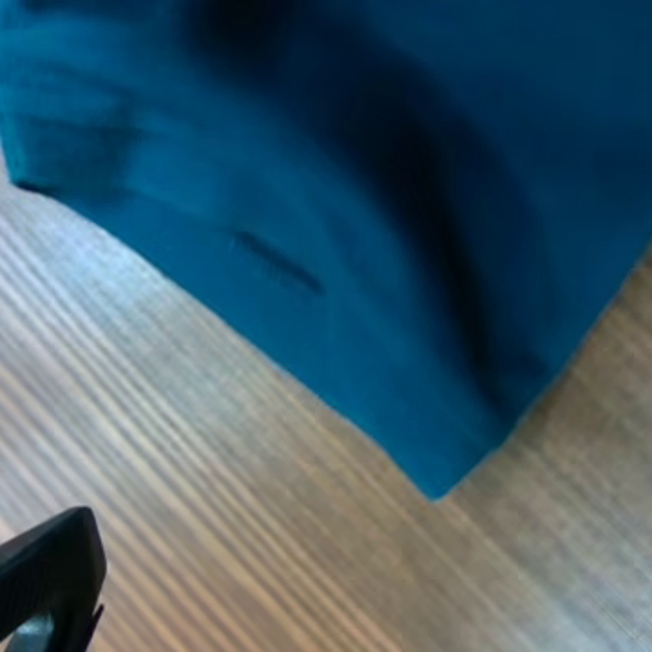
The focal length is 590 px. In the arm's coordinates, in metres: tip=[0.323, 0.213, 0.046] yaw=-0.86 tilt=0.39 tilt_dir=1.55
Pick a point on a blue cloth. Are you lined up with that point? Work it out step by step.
Blue cloth: at (395, 171)
Where the gripper would land: (452, 444)
Gap right in the image ≈ -0.015 m
Gap up in the image ≈ 0.062 m
Image right, in the arm's axes = (cos(yaw), sin(yaw)) = (cos(-0.86), sin(-0.86)) = (0.652, -0.758)
Image up, in the arm's axes = (-sin(yaw), cos(yaw)) = (0.758, 0.652)
Move = gap right * image right + gap up * image up = -0.015 * (0.652, -0.758) + 0.062 * (0.758, 0.652) = (0.037, 0.052) m
Goal = tip + move = (0.323, 0.213) + (0.037, 0.052) = (0.360, 0.265) m
Distance to move = sqrt(0.037^2 + 0.052^2) = 0.064 m
Lined up (within 0.02 m)? 0.064 >= 0.02, so no
